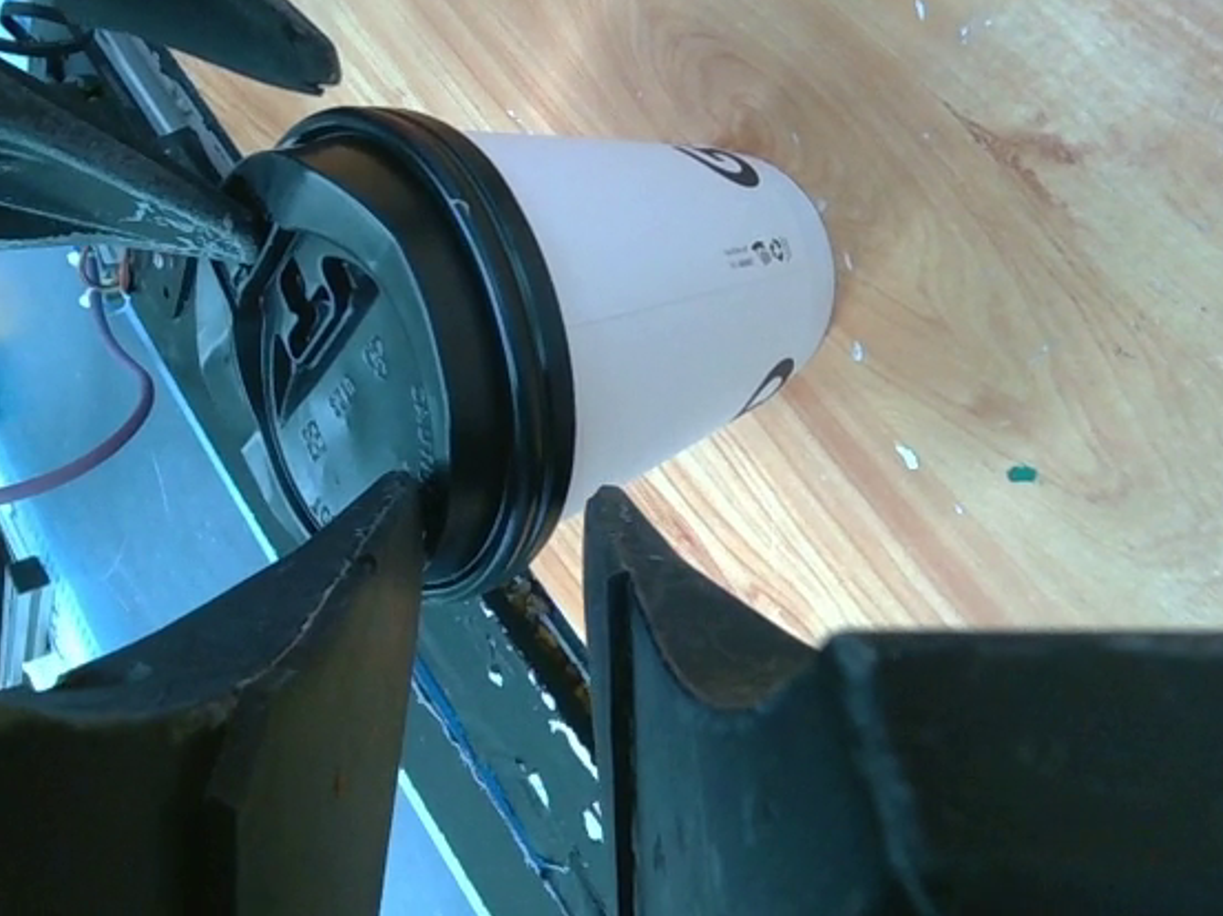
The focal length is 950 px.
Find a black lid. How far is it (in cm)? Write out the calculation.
Location: (401, 341)
Opposite edges: (331, 110), (475, 591)
Span in pixels = √((475 − 331)² + (591 − 110)²) = 502 px
True span ≈ 8.0 cm
Depth = focal length × true span / span in pixels = 950 × 8.0 / 502 = 15.1 cm
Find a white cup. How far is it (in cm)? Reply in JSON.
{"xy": [682, 237], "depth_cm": 17.3}
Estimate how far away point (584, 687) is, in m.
0.33
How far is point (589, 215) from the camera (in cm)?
15.6
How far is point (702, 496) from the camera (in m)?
0.26
